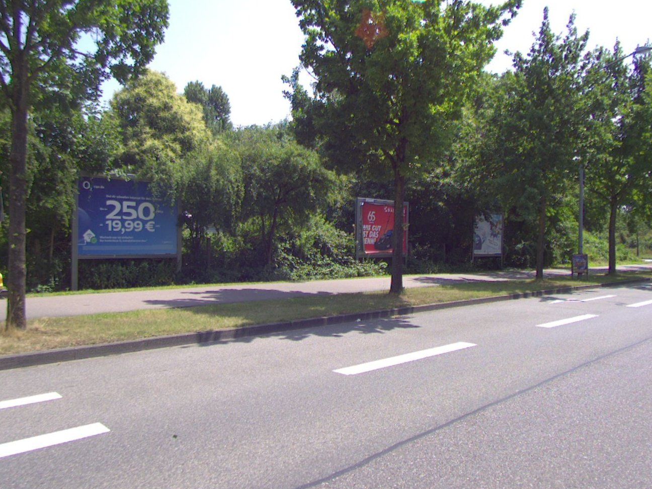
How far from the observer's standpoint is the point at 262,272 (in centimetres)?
1945

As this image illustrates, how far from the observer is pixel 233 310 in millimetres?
10423

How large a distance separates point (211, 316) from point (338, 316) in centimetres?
261

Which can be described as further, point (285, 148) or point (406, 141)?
point (285, 148)

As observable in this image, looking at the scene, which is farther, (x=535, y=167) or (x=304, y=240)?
(x=304, y=240)

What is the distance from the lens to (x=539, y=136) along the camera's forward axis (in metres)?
22.0

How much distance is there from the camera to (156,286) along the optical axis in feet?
46.1

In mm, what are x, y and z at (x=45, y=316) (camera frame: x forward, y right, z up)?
(8607, -5101, -1254)

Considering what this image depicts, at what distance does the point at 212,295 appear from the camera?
12.8 m

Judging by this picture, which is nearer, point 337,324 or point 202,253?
point 337,324

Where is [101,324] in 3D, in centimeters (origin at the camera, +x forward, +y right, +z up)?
(809, -379, -130)

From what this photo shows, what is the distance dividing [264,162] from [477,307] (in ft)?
32.5

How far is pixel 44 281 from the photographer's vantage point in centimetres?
1531

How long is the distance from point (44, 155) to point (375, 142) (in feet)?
29.8

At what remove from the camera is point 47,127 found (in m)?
14.8

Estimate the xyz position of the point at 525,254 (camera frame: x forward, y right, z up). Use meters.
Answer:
(34.84, 13.18, -0.65)

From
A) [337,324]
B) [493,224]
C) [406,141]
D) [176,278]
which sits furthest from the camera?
[493,224]

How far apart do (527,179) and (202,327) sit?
15339 millimetres

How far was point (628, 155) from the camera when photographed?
28.4m

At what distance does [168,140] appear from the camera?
18021mm

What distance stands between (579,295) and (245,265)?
11.5 m

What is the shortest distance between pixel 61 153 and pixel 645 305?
16986 mm

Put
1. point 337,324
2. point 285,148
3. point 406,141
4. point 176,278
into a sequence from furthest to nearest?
1. point 285,148
2. point 176,278
3. point 406,141
4. point 337,324
